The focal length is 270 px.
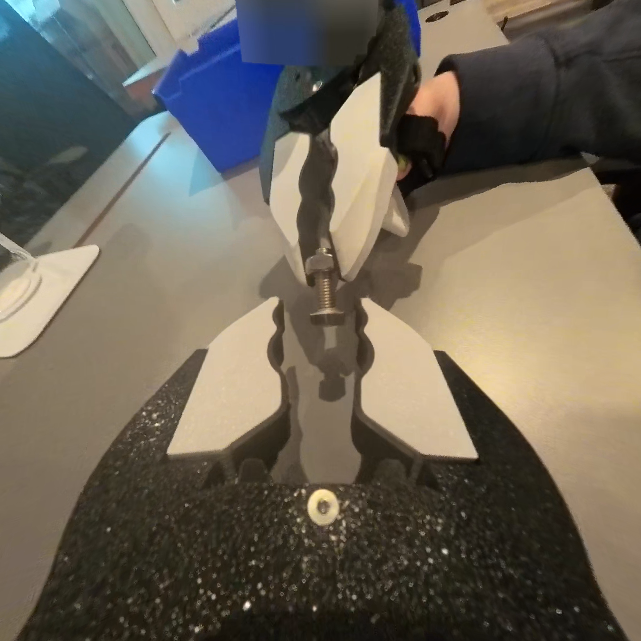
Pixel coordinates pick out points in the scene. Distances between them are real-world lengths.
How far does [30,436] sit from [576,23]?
0.503 meters

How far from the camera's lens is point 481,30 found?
0.361 meters

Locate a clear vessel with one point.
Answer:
(15, 292)

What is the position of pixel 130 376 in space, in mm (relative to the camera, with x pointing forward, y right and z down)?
(225, -159, 46)

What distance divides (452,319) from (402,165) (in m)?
0.092

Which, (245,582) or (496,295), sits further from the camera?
(496,295)

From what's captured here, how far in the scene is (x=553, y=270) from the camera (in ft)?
0.531

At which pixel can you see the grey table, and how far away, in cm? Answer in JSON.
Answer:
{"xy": [503, 330], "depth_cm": 15.3}

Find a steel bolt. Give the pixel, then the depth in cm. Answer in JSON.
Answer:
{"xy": [325, 295], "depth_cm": 12.3}

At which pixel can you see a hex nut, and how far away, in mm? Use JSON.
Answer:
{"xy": [319, 264], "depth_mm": 122}

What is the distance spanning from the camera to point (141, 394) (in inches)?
8.29

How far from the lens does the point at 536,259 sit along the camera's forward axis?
16.9 centimetres

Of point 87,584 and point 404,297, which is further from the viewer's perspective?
point 404,297

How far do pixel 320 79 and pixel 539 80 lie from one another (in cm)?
15.3

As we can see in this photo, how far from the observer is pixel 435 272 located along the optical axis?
18.7 cm

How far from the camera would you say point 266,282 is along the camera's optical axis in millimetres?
234

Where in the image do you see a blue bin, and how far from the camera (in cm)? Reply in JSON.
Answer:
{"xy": [215, 113], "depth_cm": 31.9}

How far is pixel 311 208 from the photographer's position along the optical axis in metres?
0.143

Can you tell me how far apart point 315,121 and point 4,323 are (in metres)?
0.444

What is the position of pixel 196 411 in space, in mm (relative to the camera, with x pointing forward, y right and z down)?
(72, -33, 24)

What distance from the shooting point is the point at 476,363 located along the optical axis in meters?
0.148

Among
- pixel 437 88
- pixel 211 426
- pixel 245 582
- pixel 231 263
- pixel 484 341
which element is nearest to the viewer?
pixel 245 582
